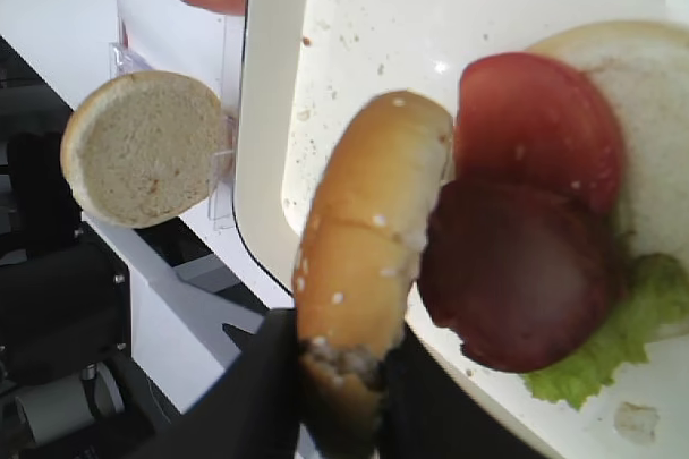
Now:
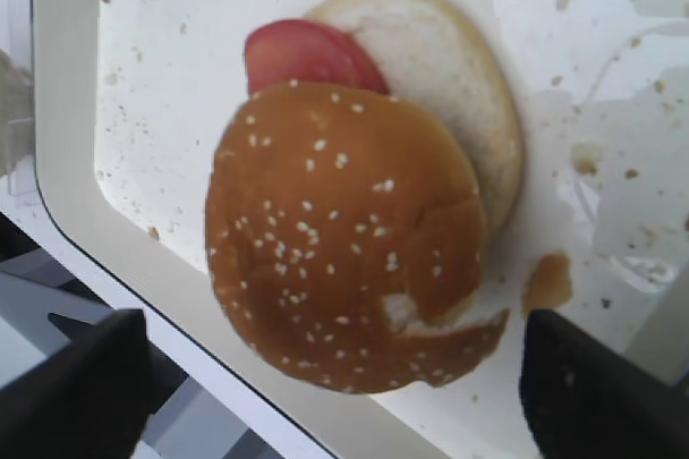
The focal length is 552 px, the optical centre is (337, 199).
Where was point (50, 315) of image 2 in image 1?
[224, 326]
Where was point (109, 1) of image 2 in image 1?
[309, 44]
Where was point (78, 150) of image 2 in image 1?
[269, 180]
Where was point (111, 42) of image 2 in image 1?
[308, 81]
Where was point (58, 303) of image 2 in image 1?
[230, 314]
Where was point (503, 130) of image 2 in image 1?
out of view
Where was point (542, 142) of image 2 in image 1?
out of view
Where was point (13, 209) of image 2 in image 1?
[201, 228]
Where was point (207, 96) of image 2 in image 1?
hidden
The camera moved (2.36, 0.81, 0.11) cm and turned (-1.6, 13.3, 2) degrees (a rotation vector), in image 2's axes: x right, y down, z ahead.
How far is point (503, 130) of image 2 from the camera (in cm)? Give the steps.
In image 1: out of view, so can't triangulate
Estimated depth ≈ 14.3 cm
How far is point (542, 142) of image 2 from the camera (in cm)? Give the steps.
In image 1: out of view, so can't triangulate
Estimated depth ≈ 14.9 cm
